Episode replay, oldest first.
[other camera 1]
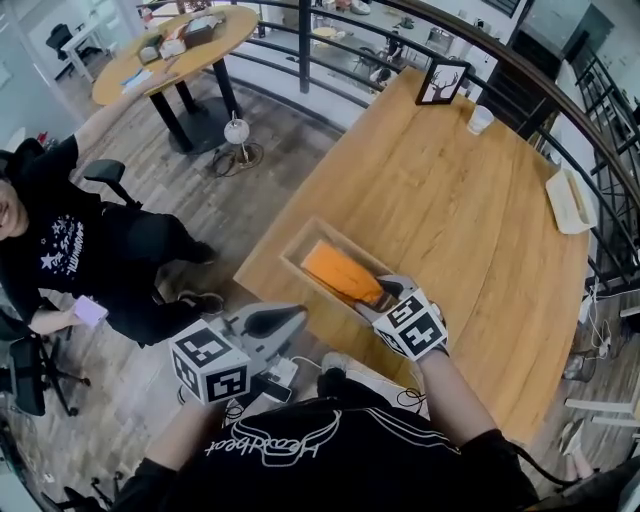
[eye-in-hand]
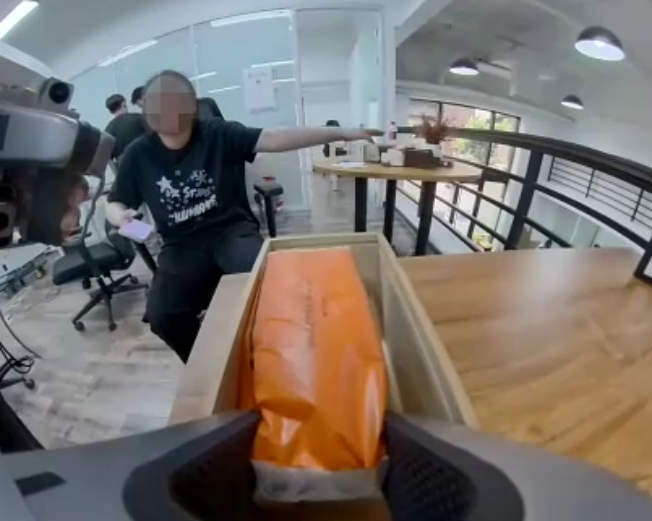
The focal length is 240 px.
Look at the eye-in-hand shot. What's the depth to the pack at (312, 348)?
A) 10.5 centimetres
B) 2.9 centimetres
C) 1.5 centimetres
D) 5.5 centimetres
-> A
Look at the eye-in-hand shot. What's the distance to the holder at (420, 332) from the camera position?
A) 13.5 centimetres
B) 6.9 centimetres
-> A
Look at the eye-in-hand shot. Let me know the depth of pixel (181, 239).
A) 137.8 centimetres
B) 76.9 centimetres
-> B
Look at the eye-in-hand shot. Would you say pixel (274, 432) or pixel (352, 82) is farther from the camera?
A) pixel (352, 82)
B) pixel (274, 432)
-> A
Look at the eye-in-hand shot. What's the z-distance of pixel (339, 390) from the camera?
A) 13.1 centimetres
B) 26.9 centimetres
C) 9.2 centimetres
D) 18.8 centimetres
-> C
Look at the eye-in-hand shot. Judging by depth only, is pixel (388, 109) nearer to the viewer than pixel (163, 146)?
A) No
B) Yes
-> A
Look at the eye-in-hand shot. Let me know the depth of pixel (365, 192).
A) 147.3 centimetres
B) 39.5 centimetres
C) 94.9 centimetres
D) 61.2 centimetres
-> A
